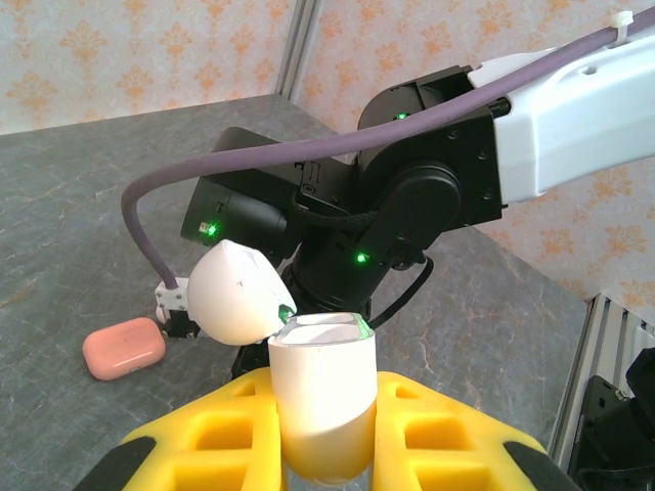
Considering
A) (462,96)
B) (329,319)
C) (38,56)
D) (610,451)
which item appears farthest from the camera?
(38,56)

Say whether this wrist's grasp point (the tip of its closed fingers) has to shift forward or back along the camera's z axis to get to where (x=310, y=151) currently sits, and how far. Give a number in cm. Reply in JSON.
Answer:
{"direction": "forward", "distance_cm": 5.4}

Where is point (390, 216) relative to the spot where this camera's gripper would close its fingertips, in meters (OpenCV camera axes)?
(0.030, -0.049, 0.094)

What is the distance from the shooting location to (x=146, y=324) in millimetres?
351

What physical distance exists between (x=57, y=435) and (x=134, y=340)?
82 mm

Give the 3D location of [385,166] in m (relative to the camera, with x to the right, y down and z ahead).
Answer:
(0.029, -0.036, 0.183)

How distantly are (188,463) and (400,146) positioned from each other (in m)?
0.148

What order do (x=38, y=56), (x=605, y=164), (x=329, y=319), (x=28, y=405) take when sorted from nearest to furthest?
(x=329, y=319)
(x=605, y=164)
(x=28, y=405)
(x=38, y=56)

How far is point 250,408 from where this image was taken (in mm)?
75

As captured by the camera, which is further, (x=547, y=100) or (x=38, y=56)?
(x=38, y=56)

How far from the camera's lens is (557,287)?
64.1 cm

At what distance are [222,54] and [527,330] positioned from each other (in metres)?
0.672

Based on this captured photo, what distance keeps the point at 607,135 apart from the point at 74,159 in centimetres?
55.4

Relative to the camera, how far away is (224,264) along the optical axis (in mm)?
79

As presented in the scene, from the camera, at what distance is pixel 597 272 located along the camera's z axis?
25.96 inches

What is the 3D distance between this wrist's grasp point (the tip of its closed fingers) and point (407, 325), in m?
0.399

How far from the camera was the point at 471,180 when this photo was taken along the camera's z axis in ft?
0.608

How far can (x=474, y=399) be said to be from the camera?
427mm

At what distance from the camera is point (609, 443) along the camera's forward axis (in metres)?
0.405

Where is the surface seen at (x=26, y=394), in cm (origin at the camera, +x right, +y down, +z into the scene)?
(-22.3, 11.1, 30.0)

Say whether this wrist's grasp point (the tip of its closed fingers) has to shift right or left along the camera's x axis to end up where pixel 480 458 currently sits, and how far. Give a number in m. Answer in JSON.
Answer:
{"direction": "right", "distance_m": 0.024}

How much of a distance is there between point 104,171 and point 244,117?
29.5 centimetres

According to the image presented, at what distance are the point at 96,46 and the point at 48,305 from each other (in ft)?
1.263

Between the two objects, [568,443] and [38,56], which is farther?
[38,56]

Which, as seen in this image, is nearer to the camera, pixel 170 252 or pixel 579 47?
pixel 579 47

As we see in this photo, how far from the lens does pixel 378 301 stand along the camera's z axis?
1.608 ft

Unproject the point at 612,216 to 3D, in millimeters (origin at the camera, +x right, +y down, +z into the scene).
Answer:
(449, -47, 617)
